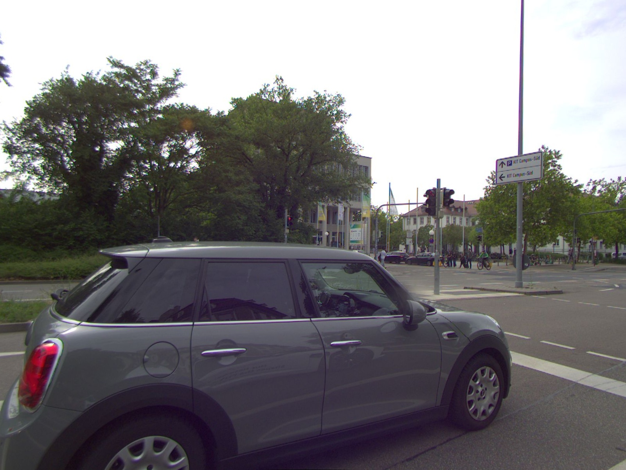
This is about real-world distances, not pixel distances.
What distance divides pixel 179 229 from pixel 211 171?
7.16 metres

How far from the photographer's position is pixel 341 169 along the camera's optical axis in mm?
39271

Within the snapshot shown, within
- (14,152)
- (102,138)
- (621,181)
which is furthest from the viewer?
(621,181)

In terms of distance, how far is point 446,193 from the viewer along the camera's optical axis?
39.4 feet

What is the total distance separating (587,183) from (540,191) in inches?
665

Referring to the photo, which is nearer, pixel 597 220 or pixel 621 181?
pixel 597 220

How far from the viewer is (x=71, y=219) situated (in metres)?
22.1

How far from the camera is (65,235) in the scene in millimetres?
21423

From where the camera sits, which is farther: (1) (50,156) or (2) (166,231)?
(2) (166,231)

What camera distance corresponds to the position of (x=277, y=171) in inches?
1316

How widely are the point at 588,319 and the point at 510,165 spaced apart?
794 centimetres

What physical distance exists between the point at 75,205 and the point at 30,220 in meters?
2.53

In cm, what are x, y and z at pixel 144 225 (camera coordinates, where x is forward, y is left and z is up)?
(2404, 1056, 56)

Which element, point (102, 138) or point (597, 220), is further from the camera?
point (597, 220)

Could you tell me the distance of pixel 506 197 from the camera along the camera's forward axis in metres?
42.0

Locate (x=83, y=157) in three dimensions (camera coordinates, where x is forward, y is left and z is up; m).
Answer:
(22.55, 13.53, 4.39)

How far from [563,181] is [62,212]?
43640 millimetres

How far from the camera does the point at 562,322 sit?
7.54m

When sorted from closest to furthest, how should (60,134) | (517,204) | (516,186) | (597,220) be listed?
(60,134) < (516,186) < (517,204) < (597,220)

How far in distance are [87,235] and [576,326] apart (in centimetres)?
2285

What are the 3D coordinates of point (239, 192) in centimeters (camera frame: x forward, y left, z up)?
(2658, 511, 285)

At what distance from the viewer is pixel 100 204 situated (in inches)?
954

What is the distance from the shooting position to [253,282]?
3.28 m
